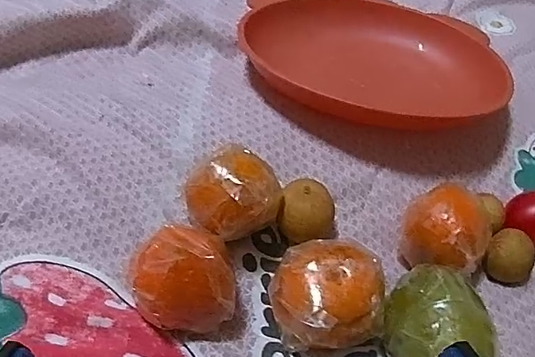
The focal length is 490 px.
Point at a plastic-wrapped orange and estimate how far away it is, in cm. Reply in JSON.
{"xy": [328, 284], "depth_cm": 17.0}
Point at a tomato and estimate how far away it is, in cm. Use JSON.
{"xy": [532, 212], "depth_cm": 20.9}
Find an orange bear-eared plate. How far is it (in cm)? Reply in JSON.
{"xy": [354, 57], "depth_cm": 28.0}
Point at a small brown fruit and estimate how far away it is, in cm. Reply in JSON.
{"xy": [509, 258], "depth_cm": 19.7}
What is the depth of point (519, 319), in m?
0.189
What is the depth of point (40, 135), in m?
0.214
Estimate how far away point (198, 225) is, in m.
0.190
